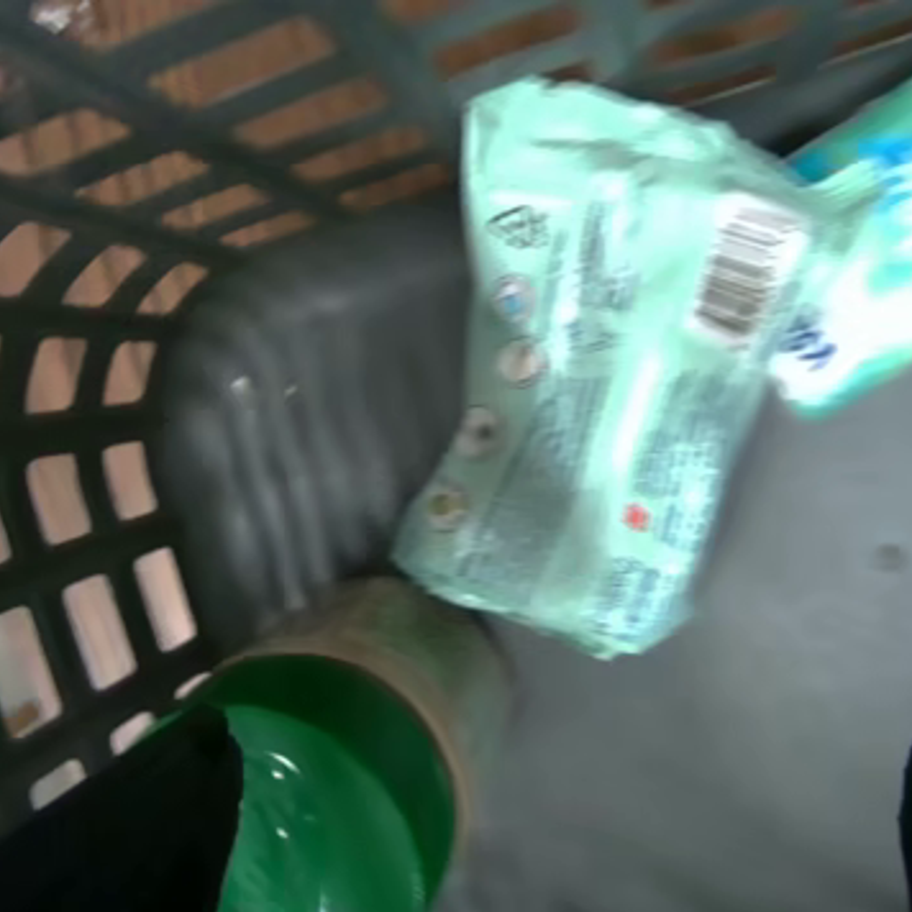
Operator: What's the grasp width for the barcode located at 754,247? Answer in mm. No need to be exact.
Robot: 15mm
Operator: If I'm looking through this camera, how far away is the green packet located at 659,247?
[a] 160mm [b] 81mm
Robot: a
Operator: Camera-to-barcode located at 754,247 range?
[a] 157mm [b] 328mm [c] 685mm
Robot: a
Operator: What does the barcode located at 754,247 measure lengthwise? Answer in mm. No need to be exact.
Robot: 27mm
